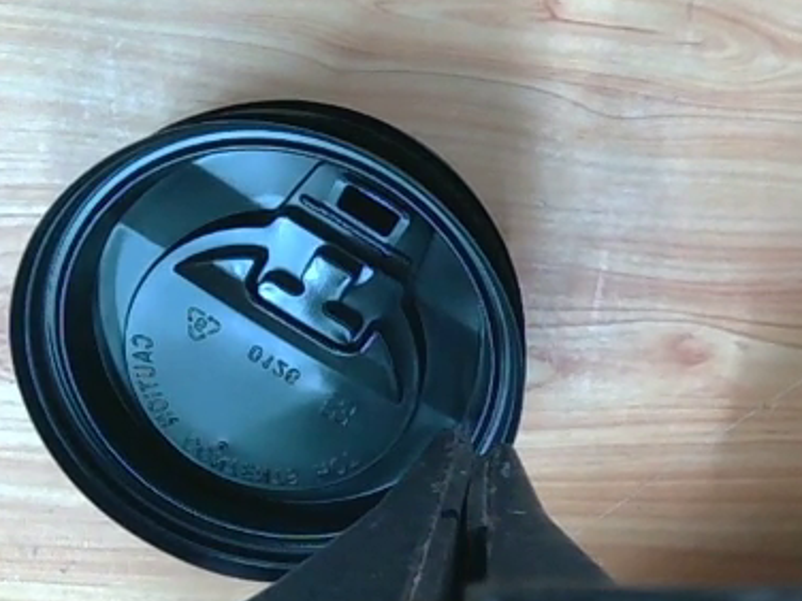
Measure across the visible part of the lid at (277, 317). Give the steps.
Actual span ≈ 9.2 cm
Endpoints: (49, 449), (476, 204)
Span in pixels = √((476 - 49)² + (449 - 204)²) = 492 px
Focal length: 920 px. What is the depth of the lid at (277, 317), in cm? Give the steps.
Depth = focal length · actual span / span in pixels = 920 · 9.2 / 492 = 17.2 cm
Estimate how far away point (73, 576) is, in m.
0.23
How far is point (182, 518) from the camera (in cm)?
18.0
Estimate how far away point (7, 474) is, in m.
0.21
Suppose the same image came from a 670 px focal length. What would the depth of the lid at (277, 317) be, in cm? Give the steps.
Depth = focal length · actual span / span in pixels = 670 · 9.2 / 492 = 12.5 cm
